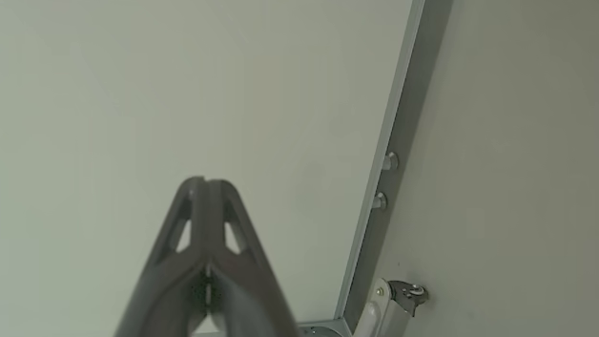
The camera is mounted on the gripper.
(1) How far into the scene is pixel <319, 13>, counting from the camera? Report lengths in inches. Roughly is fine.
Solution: It's about 30 in away.
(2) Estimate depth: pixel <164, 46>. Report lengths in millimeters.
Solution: Around 707 mm.
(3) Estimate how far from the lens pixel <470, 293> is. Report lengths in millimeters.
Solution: Looks like 832 mm.
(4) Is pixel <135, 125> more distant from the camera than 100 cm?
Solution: no
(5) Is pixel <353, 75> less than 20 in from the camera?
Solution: no
